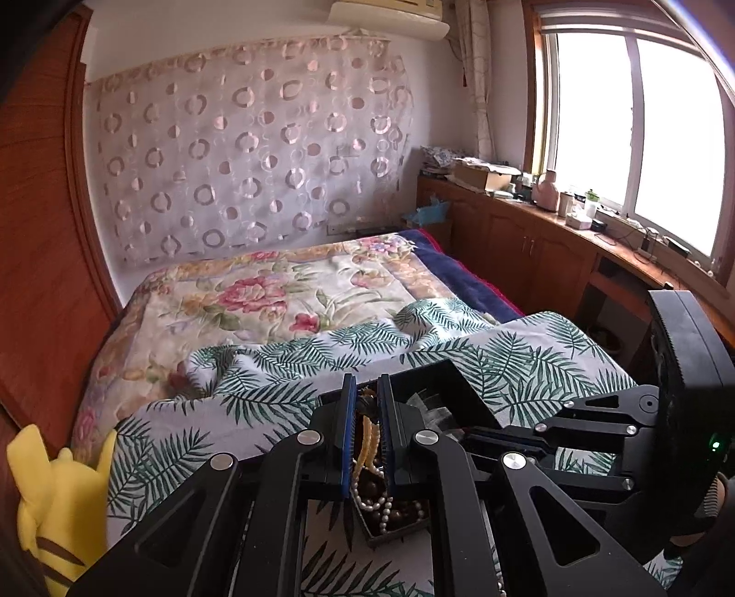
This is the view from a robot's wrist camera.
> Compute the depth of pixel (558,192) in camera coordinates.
4.0 ft
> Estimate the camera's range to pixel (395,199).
6.8 ft
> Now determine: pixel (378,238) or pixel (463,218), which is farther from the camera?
pixel (463,218)
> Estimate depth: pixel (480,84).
4.6 ft
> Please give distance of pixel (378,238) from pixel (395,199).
2.7 ft
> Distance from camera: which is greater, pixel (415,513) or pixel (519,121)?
pixel (519,121)
